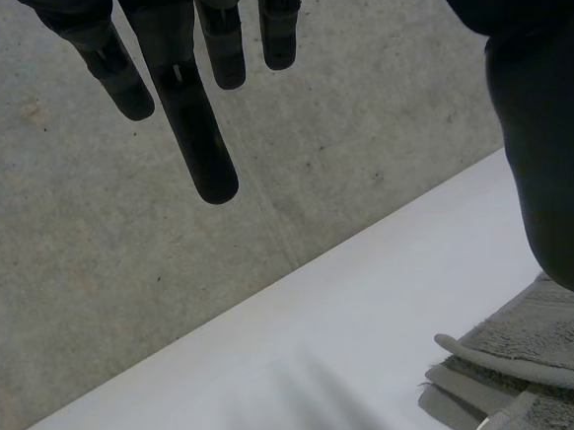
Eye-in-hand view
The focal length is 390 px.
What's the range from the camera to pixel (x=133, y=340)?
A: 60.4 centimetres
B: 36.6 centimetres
A
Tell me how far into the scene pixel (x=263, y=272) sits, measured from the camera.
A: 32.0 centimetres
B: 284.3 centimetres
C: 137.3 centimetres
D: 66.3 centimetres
D
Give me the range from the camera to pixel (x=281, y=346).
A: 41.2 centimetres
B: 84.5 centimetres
A
